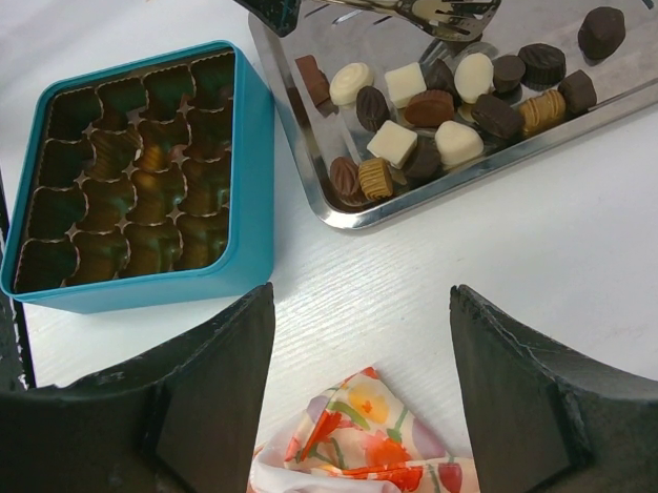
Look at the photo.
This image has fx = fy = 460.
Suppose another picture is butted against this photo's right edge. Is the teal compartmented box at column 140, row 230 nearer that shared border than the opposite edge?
No.
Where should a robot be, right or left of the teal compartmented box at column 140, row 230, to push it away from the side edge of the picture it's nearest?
Left.
